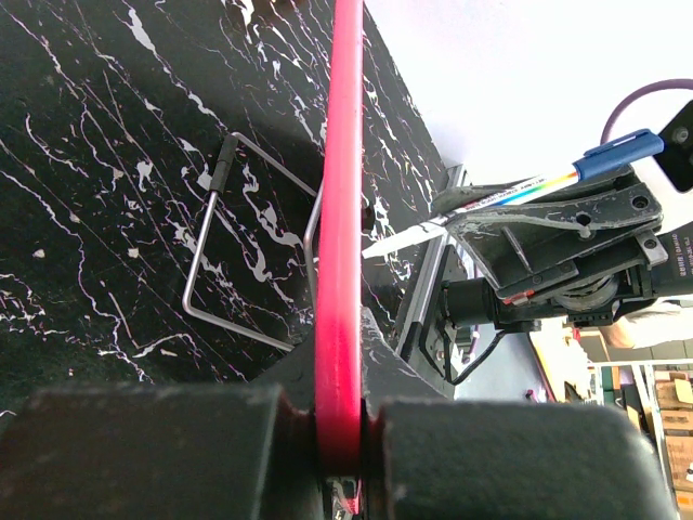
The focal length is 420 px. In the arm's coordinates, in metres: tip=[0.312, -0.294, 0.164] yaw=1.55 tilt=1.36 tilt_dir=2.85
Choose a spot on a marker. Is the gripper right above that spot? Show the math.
Marker: at (639, 145)
Going straight down, the gripper lands at: (128, 354)
Error right in the image ≈ 0.115 m
Error up in the image ≈ 0.098 m
Image right, in the arm's axes = (cos(yaw), sin(yaw)) = (cos(1.55), sin(1.55)) = (0.021, 1.000)
Image up, in the arm's axes = (-sin(yaw), cos(yaw)) = (-1.000, 0.021)
Move = error right × image right + error up × image up = 0.115 × (0.021, 1.000) + 0.098 × (-1.000, 0.021) = (-0.096, 0.117) m
Target = tip + move = (0.312, -0.294) + (-0.096, 0.117) = (0.216, -0.177) m
Length of the move = √((-0.096)² + 0.117²) = 0.151 m
Lined up (within 0.02 m)? 0.151 ≥ 0.02, so no
